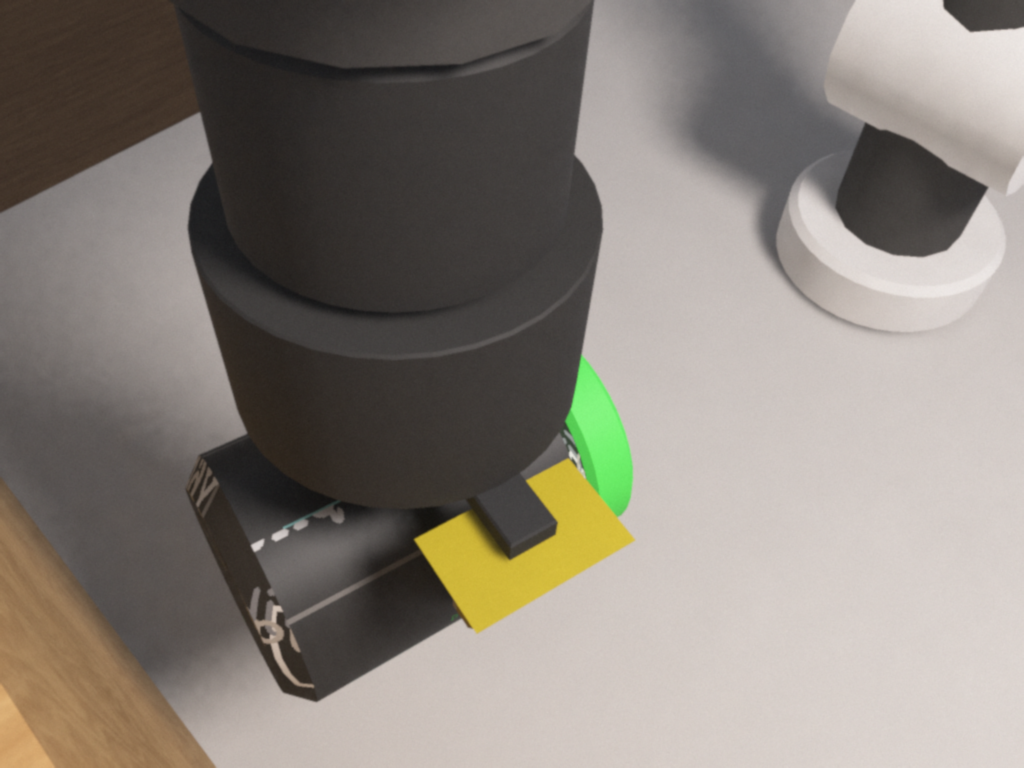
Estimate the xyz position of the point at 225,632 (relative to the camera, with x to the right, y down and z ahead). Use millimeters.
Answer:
(-119, 104, 379)

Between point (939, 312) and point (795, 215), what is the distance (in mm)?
88

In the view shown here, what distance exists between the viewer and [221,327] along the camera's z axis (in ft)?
0.532

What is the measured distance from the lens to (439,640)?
37.8 cm

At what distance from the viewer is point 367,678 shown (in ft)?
1.208

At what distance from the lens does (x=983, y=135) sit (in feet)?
1.239

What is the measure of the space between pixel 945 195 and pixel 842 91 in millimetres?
71

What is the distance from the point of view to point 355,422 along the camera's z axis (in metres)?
0.160

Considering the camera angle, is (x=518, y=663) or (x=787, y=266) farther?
(x=787, y=266)

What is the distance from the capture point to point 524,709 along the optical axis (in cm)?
36.2

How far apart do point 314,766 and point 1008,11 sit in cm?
39.9

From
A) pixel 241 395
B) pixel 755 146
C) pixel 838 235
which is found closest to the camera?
pixel 241 395

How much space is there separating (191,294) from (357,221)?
1.264 feet

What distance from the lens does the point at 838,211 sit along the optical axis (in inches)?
18.86

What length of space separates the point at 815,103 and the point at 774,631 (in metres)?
0.365

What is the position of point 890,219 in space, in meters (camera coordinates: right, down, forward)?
(0.187, -0.081, 0.448)

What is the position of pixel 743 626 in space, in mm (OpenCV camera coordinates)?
(98, 102, 383)

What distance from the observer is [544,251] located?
15.7 cm

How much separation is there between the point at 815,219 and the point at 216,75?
408 mm

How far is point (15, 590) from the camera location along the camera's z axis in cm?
18.0

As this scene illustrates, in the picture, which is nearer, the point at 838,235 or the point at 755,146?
the point at 838,235

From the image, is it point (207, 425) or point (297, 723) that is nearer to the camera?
point (297, 723)

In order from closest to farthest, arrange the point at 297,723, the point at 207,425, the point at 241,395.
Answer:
the point at 241,395 → the point at 297,723 → the point at 207,425
